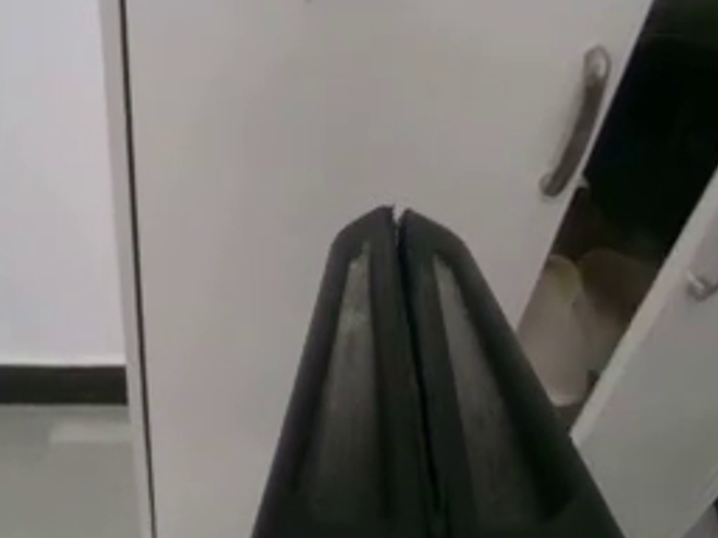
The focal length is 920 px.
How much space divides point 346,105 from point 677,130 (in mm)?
289

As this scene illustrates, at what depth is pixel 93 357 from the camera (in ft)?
3.167

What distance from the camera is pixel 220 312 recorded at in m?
0.524

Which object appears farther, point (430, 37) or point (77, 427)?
point (77, 427)

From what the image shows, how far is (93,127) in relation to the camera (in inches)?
29.23

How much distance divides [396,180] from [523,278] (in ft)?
0.369

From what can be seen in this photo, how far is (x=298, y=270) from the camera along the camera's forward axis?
506 millimetres

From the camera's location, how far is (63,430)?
38.91 inches

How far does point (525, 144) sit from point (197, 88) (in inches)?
6.37

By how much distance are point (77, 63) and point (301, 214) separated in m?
0.324

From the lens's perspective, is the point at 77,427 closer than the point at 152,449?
No

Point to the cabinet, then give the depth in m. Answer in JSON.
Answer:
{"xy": [354, 186], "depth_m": 0.465}

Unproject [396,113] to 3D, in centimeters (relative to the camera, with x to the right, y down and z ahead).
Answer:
(1.7, -7.3, 43.5)

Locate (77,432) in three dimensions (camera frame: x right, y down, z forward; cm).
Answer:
(-30.6, 17.8, 98.9)

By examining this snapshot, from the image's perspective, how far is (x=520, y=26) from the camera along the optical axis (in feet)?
1.337

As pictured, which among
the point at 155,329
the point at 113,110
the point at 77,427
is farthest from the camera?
the point at 77,427

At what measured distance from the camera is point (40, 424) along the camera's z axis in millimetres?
989

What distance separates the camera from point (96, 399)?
1.008 m
